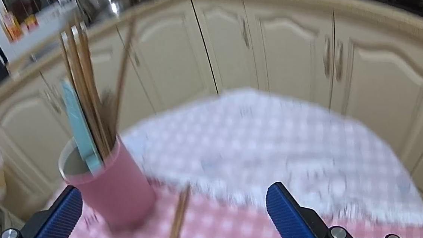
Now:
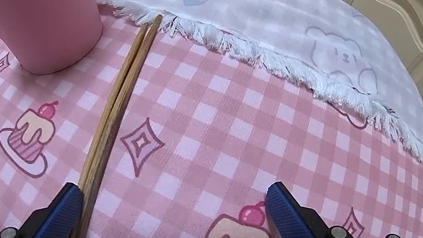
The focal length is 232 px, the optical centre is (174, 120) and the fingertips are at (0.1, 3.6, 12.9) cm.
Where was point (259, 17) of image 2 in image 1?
[252, 166]
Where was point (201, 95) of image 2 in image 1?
[217, 232]
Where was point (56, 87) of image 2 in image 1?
[134, 235]
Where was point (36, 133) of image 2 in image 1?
out of view
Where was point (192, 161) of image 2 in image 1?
out of view
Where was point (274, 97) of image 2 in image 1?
[260, 224]
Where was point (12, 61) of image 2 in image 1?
[100, 219]
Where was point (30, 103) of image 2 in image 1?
out of view
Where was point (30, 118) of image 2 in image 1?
out of view
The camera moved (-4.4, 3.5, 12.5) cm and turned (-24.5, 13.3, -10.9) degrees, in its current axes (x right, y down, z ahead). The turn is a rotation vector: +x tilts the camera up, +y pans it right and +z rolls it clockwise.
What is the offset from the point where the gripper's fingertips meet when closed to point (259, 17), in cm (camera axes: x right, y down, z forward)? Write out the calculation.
Match in image 1: (252, 166)
Lens distortion: too large to triangulate
Depth by eye ≈ 17.8 cm
Right of the camera ≈ 7.4 cm
Down from the camera ≈ -8.9 cm
From the fingertips = (right, down, depth) - fingertips = (7.4, -8.9, 17.8) - (0.1, 3.6, 12.9) = (7.3, -12.5, 4.9) cm
Would closing now pinch that exact spot? no
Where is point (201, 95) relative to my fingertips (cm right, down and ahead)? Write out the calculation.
Match in image 1: (217, 232)
Lens distortion: noticeable, but triangulation still works here
Without the rotation = (217, 232) rotated by (24.5, -13.3, 10.9) degrees = (150, 125)
Disparity in x = 150 - 201 = -51 px
Pixels from centre = 150 - 174 = -24 px
Depth = (focal length * move right - pixels from centre * move ahead) / disparity = (232 * (-4.4) - (-24) * 12.5) / (-51) = (-1020.8 - (-300)) / (-51) = -720.8 / (-51) = 14.1 cm
Right of the camera = (x - centre x) * depth / focal length = (201 - 174) * 14.1 / 232 = 1.6 cm
Down from the camera = (y - centre y) * depth / focal length = (95 - 120) * 14.1 / 232 = -1.5 cm
From the fingertips = (right, down, depth) - fingertips = (1.6, -1.5, 14.1) - (0.1, 3.6, 12.9) = (1.5, -5.1, 1.2) cm
Would closing now pinch that exact spot? no
